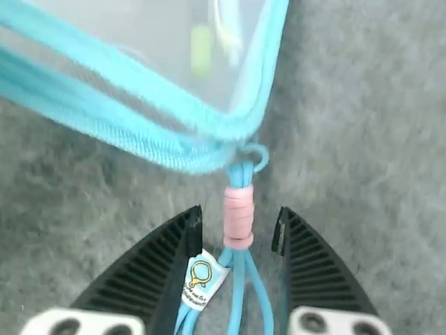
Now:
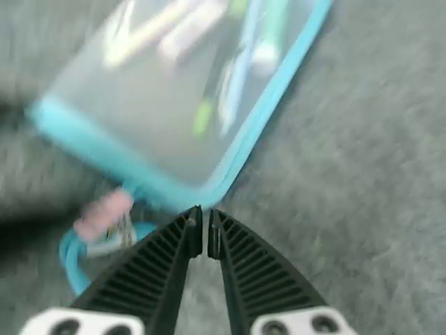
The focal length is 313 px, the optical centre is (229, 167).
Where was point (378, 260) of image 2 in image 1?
[377, 182]
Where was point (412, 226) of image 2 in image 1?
[411, 140]
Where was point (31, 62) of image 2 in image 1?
out of view
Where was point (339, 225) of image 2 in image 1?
[328, 149]
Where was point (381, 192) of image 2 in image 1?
[372, 107]
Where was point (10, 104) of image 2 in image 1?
out of view
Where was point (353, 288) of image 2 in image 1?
[352, 216]
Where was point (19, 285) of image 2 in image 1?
out of view
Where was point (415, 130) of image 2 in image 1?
[404, 35]
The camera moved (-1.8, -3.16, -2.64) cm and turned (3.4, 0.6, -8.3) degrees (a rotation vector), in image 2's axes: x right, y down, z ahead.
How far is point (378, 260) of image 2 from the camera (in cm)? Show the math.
Match in image 1: (377, 182)
Lens distortion: small
Corrected for the turn = (377, 182) rotated by (-3.4, -0.6, 8.3) degrees = (369, 222)
Parallax in y = 222 - 260 = -38 px
Pixels from centre = 222 - 167 = 55 px
Depth = (focal length * move down - pixels from centre * move ahead) / parallax = (313 * (-3.16) - 55 * (-2.64)) / (-38) = (-989.08 - (-145.2)) / (-38) = -843.88 / (-38) = 22.2 cm
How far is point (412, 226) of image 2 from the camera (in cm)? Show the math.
Match in image 1: (411, 140)
Lens distortion: small
Corrected for the turn = (411, 140) rotated by (-3.4, -0.6, 8.3) degrees = (407, 185)
Parallax in y = 185 - 226 = -41 px
Pixels from centre = 185 - 167 = 18 px
Depth = (focal length * move down - pixels from centre * move ahead) / parallax = (313 * (-3.16) - 18 * (-2.64)) / (-41) = (-989.08 - (-47.52)) / (-41) = -941.56 / (-41) = 23.0 cm
